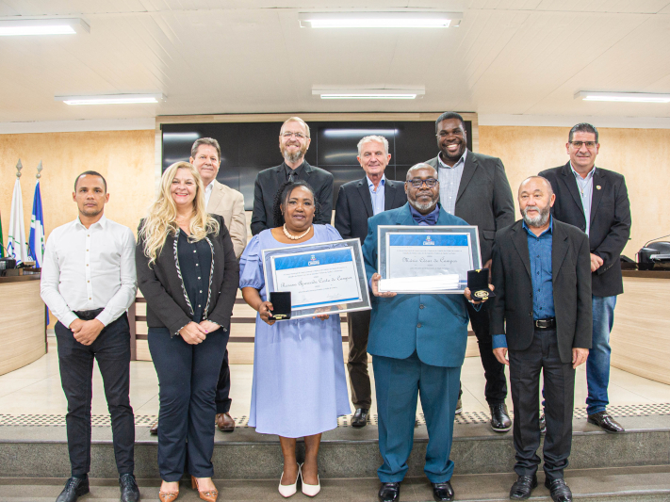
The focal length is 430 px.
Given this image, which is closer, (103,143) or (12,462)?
(12,462)

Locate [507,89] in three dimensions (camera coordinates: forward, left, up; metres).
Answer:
(6.52, -2.64, 2.46)

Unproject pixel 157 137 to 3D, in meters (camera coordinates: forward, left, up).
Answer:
(7.78, 3.13, 2.02)

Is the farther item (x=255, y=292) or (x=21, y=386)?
(x=21, y=386)

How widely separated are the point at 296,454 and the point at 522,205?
1.90m

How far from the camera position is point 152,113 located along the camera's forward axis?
7617mm

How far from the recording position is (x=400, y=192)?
2.81 meters

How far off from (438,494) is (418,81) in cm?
551

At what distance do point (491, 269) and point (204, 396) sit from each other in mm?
1631

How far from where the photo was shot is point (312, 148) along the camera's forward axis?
746cm

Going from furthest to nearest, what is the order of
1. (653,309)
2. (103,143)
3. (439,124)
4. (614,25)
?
(103,143) → (614,25) → (653,309) → (439,124)

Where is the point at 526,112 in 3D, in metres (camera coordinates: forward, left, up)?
(7.63, -3.43, 2.48)

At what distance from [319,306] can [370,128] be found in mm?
5962

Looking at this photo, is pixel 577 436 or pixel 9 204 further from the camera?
pixel 9 204

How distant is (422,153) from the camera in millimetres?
7458

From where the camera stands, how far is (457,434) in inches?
101

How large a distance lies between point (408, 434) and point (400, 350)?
1.52 ft

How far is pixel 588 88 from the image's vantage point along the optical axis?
6429mm

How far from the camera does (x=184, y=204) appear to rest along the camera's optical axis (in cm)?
227

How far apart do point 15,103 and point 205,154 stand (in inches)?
249

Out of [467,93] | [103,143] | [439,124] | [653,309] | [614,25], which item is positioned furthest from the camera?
[103,143]

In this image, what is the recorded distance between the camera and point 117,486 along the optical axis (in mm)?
2461

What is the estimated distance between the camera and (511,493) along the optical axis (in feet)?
7.16
